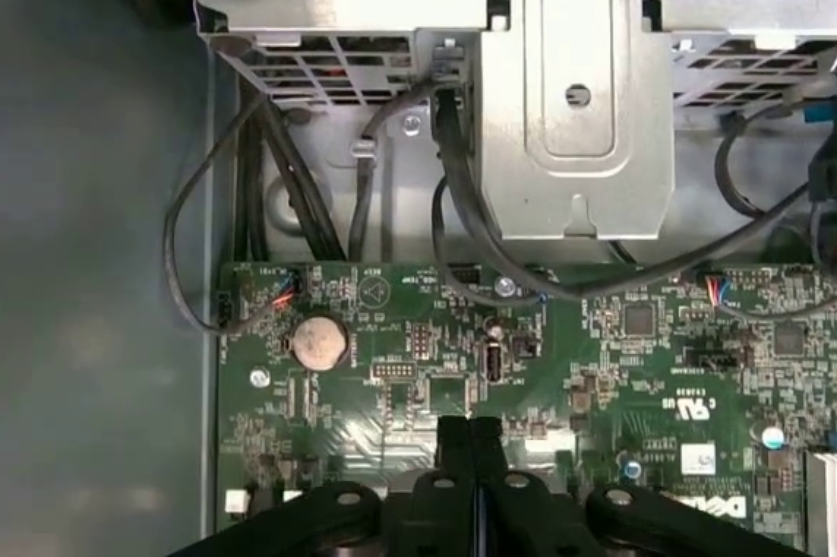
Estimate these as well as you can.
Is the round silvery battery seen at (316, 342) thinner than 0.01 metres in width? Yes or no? no
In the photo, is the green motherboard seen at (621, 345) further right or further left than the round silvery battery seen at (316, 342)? right
